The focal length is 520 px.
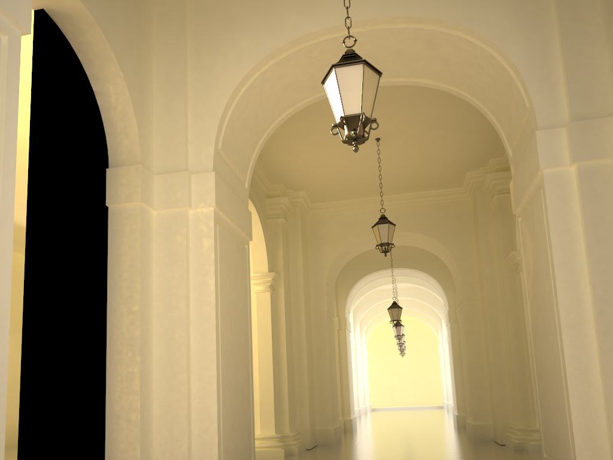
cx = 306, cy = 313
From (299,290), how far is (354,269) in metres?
5.82

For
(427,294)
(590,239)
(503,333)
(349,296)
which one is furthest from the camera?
(427,294)

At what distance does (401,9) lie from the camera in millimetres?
5981

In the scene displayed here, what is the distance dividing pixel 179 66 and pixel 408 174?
7.75 meters

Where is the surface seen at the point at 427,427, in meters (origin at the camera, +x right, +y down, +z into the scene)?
(4.25, 4.00, 18.46)

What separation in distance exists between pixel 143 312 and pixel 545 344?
14.6ft

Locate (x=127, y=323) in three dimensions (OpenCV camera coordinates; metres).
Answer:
(-1.93, 0.11, 5.66)

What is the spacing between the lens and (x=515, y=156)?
656 cm

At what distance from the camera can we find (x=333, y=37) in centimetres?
632

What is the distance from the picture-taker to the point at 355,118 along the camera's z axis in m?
4.17

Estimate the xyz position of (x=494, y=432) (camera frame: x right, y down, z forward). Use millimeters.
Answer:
(4626, 2918, 12921)

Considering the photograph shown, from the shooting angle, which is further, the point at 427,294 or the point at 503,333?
the point at 427,294

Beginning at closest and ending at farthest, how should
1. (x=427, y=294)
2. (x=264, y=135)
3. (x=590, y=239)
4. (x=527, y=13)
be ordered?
1. (x=590, y=239)
2. (x=527, y=13)
3. (x=264, y=135)
4. (x=427, y=294)

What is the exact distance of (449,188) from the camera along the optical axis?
13945 mm

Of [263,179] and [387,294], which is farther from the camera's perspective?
[387,294]

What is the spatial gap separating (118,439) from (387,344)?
35802mm

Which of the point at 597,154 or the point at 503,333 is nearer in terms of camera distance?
the point at 597,154

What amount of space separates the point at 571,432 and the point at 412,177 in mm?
9217

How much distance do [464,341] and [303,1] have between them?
9.90m

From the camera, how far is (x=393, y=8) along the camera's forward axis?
6004mm

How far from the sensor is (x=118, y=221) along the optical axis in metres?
5.85

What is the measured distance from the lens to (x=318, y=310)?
14363mm

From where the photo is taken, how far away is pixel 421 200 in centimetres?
1417
